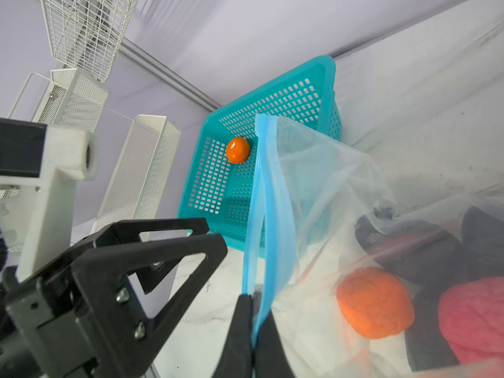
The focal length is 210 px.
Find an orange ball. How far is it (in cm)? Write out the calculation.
Position in the image: (238, 147)
Edges: (226, 150), (249, 150)
Apparent span = 249 - 226 = 23 px
Real span: about 5.8 cm
Depth = focal length * real span / apparent span = 210 * 5.8 / 23 = 53.0 cm
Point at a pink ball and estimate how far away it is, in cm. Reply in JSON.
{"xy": [496, 312], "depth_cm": 15.5}
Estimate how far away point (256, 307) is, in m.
0.08
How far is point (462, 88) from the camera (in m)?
0.25
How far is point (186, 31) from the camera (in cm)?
48.6
